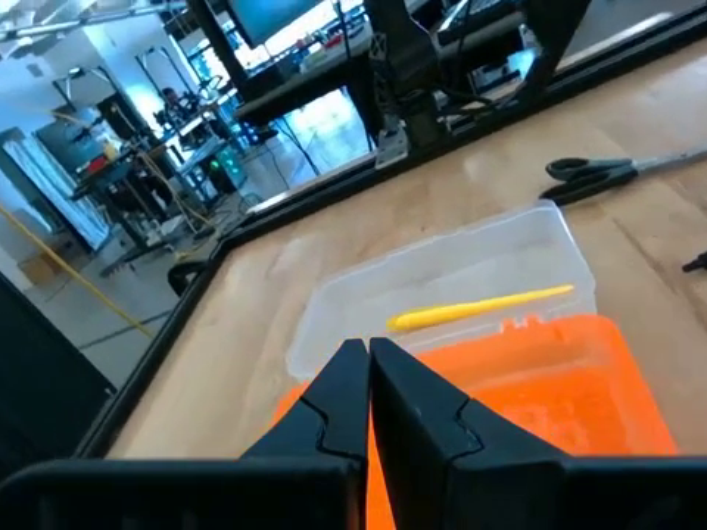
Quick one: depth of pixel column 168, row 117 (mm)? Around 4480 millimetres.
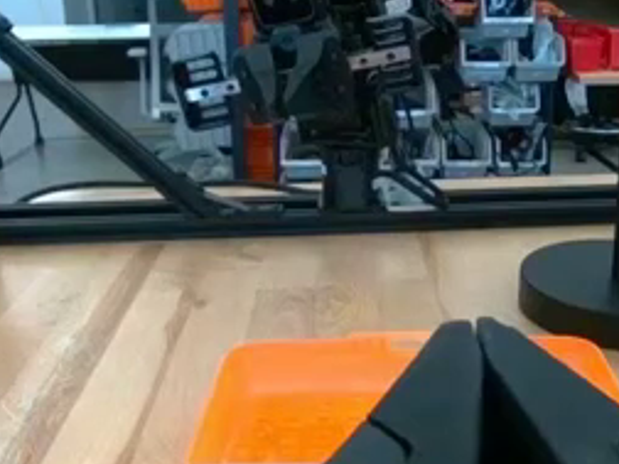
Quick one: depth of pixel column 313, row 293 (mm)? Around 619 millimetres.
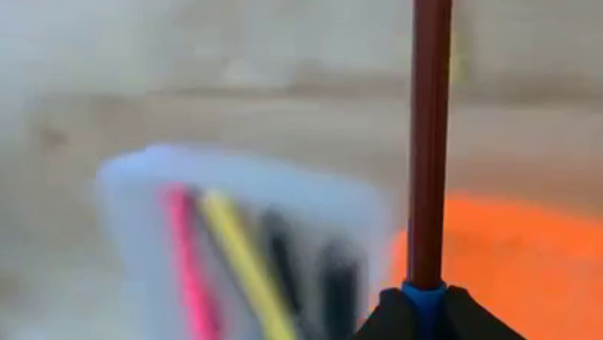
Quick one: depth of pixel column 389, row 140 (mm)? Around 186 millimetres.
